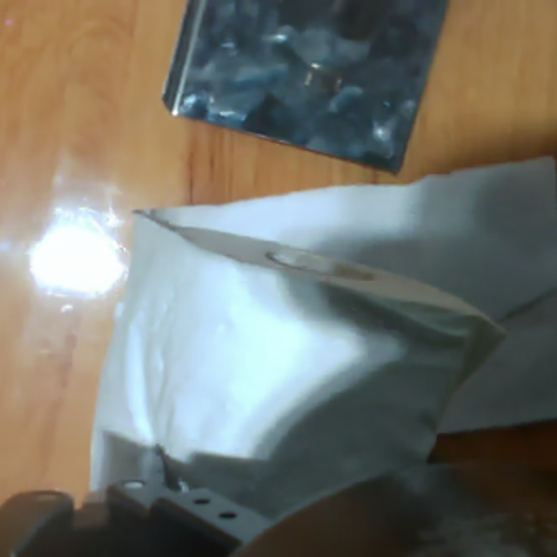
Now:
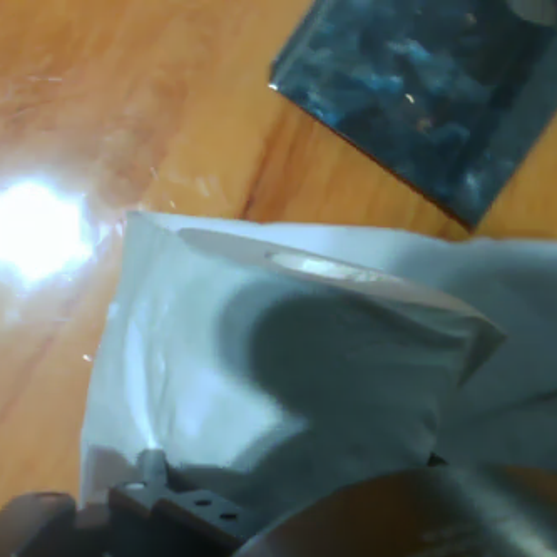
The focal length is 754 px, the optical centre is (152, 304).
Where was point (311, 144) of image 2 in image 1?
[228, 151]
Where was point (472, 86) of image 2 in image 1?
[350, 46]
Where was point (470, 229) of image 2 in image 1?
[396, 172]
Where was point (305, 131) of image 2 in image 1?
[217, 141]
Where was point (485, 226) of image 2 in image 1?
[409, 163]
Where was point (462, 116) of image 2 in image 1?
[352, 76]
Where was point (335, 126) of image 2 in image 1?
[242, 128]
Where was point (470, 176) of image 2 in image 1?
[379, 128]
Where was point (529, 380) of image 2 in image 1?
[499, 290]
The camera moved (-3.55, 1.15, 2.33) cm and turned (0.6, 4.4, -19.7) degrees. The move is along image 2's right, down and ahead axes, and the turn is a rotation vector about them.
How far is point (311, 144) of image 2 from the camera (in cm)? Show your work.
Match in image 1: (228, 151)
Lens distortion: small
Corrected for the turn = (228, 151) rotated by (-0.6, -4.4, 19.7) degrees = (216, 185)
Disparity in x = 216 - 311 = -95 px
Pixels from centre = 216 - 152 = 64 px
Depth = (focal length · move right - pixels from centre · move ahead) / disparity = (754 · (-3.55) - 64 · 2.33) / (-95) = (-2676.7 - 149.12) / (-95) = -2825.82 / (-95) = 29.7 cm
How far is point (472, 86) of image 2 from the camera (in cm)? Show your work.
Match in image 1: (350, 46)
Lens distortion: small
Corrected for the turn = (350, 46) rotated by (-0.6, -4.4, 19.7) degrees = (361, 130)
Disparity in x = 361 - 472 = -111 px
Pixels from centre = 361 - 152 = 209 px
Depth = (focal length · move right - pixels from centre · move ahead) / disparity = (754 · (-3.55) - 209 · 2.33) / (-111) = (-2676.7 - 486.97) / (-111) = -3163.67 / (-111) = 28.5 cm
